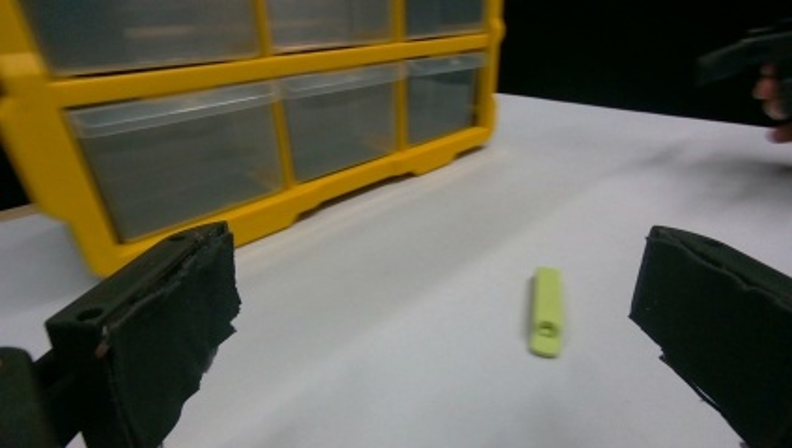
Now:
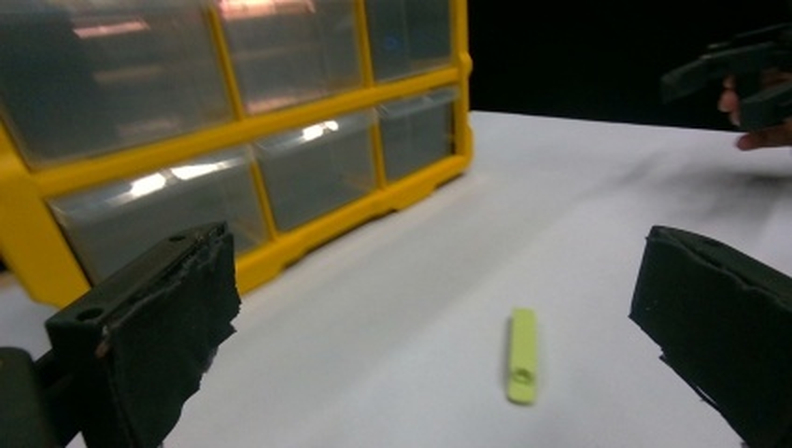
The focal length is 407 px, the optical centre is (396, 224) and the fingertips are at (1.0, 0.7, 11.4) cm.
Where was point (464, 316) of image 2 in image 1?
[484, 273]
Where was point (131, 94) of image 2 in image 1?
[153, 9]
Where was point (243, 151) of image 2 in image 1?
[268, 90]
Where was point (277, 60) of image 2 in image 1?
out of view
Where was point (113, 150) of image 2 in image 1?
[134, 67]
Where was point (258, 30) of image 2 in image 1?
out of view
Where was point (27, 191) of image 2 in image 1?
[43, 99]
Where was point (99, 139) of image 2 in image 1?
[119, 51]
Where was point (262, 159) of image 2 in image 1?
[286, 101]
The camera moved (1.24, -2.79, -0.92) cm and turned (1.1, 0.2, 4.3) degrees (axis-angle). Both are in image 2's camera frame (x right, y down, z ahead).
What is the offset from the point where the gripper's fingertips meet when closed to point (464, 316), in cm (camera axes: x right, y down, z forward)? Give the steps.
Match in image 1: (484, 273)
Lens distortion: small
Corrected for the turn = (484, 273) rotated by (-1.1, -0.2, -4.3) degrees = (486, 274)
Shift in y = 274 − 316 = -42 px
Pixels from centre = 274 − 224 = 50 px
Depth = (focal length × move down − pixels from centre × move ahead) ÷ shift = (407 × (-2.79) − 50 × (-0.92)) ÷ (-42) = (-1135.53 − (-46)) ÷ (-42) = -1089.53 ÷ (-42) = 25.9 cm
Right of the camera = (x − centre x) × depth ÷ focal length = (464 − 396) × 25.9 ÷ 407 = 4.3 cm
Down from the camera = (y − centre y) × depth ÷ focal length = (316 − 224) × 25.9 ÷ 407 = 5.9 cm
Offset = (right, down, depth) − fingertips = (4.3, 5.9, 25.9) − (1.0, 0.7, 11.4) = (3.3, 5.2, 14.5) cm
Between the fingers? no
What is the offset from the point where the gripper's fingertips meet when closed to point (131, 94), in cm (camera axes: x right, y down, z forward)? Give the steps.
Match in image 1: (153, 9)
Lens distortion: small
Corrected for the turn = (153, 9) rotated by (-1.1, -0.2, -4.3) degrees = (138, 37)
Shift in y = 37 − 94 = -57 px
Pixels from centre = 37 − 224 = -187 px
Depth = (focal length × move down − pixels from centre × move ahead) ÷ shift = (407 × (-2.79) − (-187) × (-0.92)) ÷ (-57) = (-1135.53 − 172.04) ÷ (-57) = -1307.57 ÷ (-57) = 22.9 cm
Right of the camera = (x − centre x) × depth ÷ focal length = (131 − 396) × 22.9 ÷ 407 = -14.9 cm
Down from the camera = (y − centre y) × depth ÷ focal length = (94 − 224) × 22.9 ÷ 407 = -7.3 cm
Offset = (right, down, depth) − fingertips = (-14.9, -7.3, 22.9) − (1.0, 0.7, 11.4) = (-15.9, -8.0, 11.5) cm
Between the fingers? no
